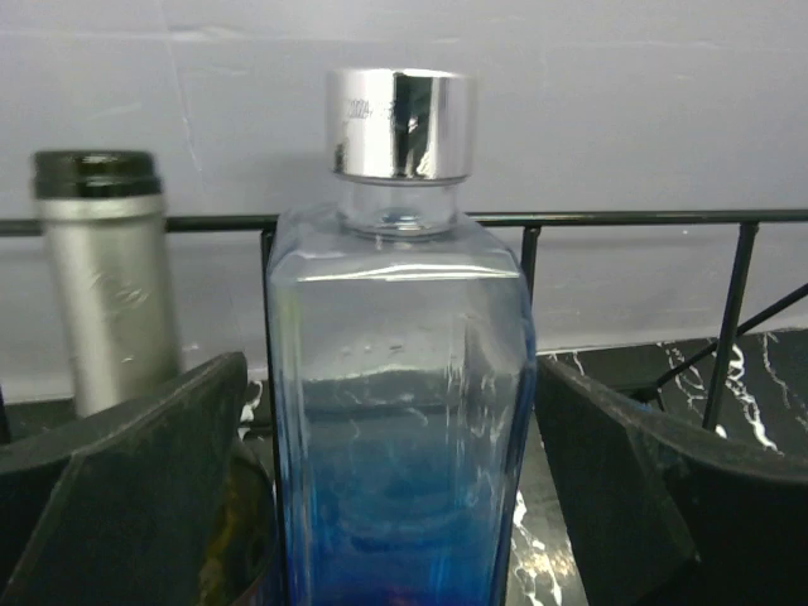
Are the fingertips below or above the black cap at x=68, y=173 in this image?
The fingertips appear below the black cap at x=68, y=173 in the image.
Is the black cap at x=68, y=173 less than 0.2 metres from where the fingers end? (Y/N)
Y.
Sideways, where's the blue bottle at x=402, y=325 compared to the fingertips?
To be in line with the blue bottle at x=402, y=325, the fingertips should slide 0.003 metres to the right.
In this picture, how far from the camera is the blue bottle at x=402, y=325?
The blue bottle at x=402, y=325 lies at roughly 0.103 metres from the camera.
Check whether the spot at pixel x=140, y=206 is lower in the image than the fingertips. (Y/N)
N.
